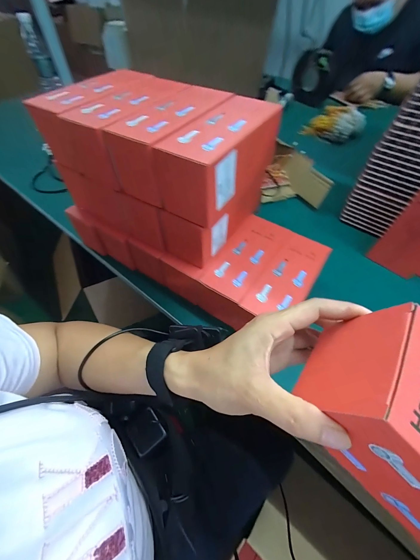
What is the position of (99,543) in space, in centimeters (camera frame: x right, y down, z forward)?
(-7.9, 18.9, 17.0)

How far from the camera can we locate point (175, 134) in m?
0.276

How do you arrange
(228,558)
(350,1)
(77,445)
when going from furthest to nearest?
(350,1), (228,558), (77,445)

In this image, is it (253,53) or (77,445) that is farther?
(253,53)

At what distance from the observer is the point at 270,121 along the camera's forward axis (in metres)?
0.306

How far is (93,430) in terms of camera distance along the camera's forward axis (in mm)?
213

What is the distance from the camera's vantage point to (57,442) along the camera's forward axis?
0.595ft

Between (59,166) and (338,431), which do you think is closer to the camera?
(338,431)

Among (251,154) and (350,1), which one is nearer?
(251,154)

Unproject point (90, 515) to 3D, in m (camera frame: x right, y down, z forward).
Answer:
(-0.088, 0.174, 0.175)

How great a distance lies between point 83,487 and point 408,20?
4.598 feet

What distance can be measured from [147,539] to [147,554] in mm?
16

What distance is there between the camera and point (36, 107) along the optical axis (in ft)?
1.027

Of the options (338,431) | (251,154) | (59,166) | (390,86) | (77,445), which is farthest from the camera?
(390,86)

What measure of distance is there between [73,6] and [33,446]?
1.923 m

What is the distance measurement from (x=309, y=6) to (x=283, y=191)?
17.38 inches

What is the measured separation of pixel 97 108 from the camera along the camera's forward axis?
31.7cm

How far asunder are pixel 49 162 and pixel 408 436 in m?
0.872

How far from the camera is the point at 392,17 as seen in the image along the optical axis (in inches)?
30.94

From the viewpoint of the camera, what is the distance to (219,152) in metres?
0.254

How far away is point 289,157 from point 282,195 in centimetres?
10.4

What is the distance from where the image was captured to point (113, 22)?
92.2cm

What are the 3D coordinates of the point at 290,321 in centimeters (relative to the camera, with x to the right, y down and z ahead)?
(6.3, 3.3, 18.7)
